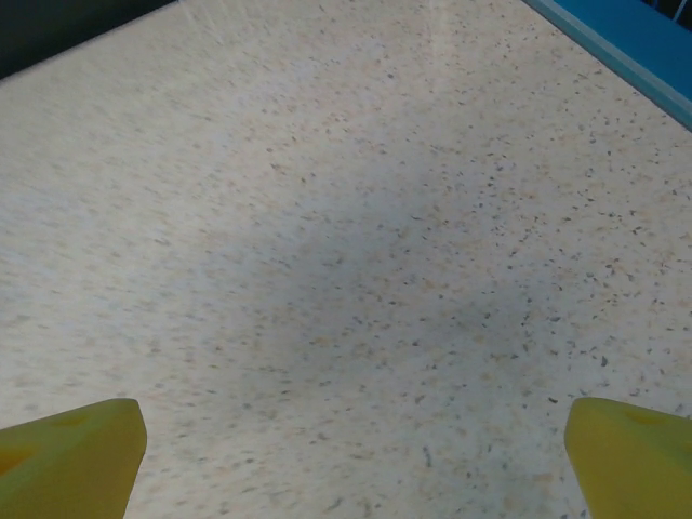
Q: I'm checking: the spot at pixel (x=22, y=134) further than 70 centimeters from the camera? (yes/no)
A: No.
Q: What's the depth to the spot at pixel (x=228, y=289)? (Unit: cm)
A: 23.8 centimeters.
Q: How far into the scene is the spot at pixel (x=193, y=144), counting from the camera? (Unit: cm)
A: 30.2 centimeters.
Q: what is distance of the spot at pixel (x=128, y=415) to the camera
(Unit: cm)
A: 8.9 centimeters.
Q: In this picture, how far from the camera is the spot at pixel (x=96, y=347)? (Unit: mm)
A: 238 millimeters.
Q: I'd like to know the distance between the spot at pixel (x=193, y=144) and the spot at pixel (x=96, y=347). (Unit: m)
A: 0.151 meters.
